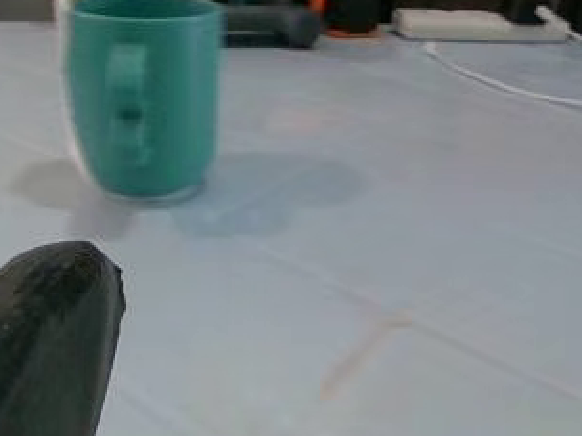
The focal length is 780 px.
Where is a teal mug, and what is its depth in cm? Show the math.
Position in the image: (142, 60)
Edges: (67, 95), (217, 95)
Size in pixels = 217 - 67 = 150 px
Physical size ≈ 7.2 cm
Distance from the camera = focal length · physical size / size in pixels = 780 · 7.2 / 150 = 37.4 cm
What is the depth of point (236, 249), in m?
0.362
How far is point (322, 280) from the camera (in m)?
0.339
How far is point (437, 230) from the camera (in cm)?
39.1
